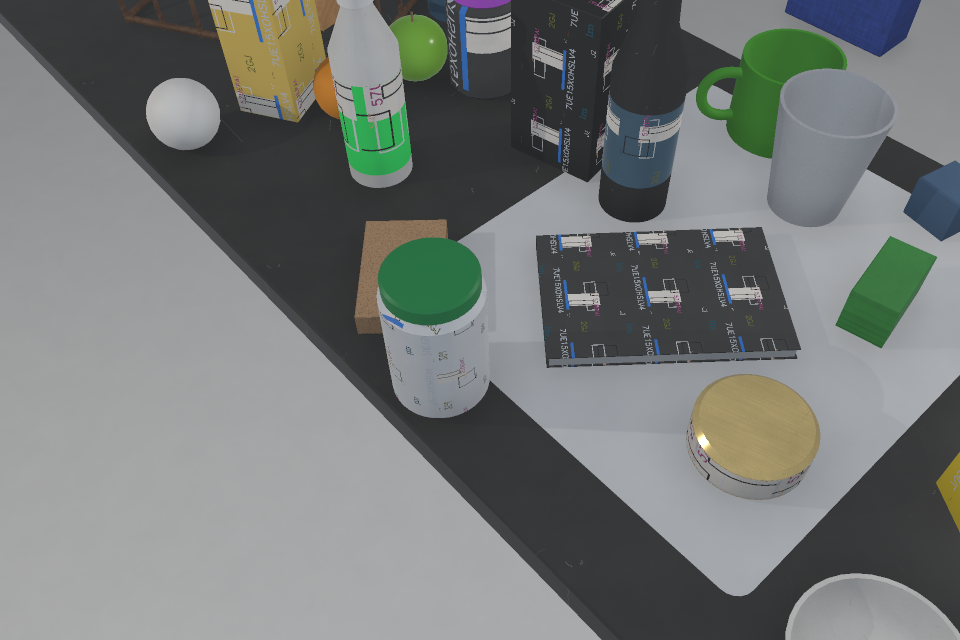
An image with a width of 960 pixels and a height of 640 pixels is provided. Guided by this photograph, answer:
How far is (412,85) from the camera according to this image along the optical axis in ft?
2.934

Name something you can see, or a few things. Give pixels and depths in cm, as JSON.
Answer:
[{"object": "cup", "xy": [822, 158], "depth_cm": 67.9}, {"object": "box", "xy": [885, 291], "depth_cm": 64.5}]

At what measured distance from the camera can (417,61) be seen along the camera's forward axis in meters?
0.858

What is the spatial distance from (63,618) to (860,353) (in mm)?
1225

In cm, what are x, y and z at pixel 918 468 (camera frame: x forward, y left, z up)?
(59.9, -30.3, -10.3)

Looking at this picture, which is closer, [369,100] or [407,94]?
[369,100]

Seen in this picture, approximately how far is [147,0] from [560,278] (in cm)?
63.6

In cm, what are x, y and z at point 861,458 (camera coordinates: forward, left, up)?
(60.5, -26.6, -9.7)

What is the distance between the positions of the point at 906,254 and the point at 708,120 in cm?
25.1

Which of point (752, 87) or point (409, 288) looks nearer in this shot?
point (409, 288)

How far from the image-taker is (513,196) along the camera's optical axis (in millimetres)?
784

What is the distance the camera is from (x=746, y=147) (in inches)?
31.94

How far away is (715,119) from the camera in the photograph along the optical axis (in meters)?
0.818

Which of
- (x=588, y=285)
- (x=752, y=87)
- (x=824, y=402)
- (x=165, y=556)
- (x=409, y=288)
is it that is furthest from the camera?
(x=165, y=556)

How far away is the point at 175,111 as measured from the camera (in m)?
0.788

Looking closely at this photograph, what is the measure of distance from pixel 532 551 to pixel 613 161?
0.330 m

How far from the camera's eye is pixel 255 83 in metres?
0.839

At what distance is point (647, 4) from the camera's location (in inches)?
24.32
